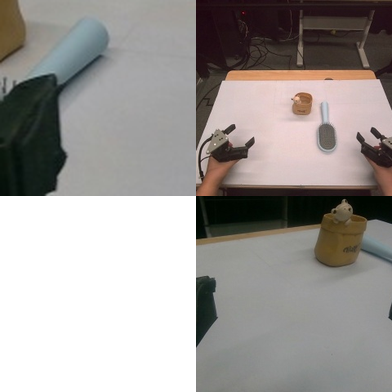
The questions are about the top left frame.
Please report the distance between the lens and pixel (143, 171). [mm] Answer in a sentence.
The camera is separated from pixel (143, 171) by 207 mm.
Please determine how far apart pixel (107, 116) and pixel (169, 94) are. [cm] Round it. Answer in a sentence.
A straight line from pixel (107, 116) to pixel (169, 94) would be 5 cm long.
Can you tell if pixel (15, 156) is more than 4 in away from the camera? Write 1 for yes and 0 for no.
0
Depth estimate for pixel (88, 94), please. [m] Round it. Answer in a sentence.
From where the picture was taken, pixel (88, 94) is about 0.27 m away.
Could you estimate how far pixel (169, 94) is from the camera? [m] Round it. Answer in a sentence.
From the viewpoint of this photo, pixel (169, 94) is 0.26 m away.
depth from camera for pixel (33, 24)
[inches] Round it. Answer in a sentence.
Pixel (33, 24) has a depth from the camera of 15 in.
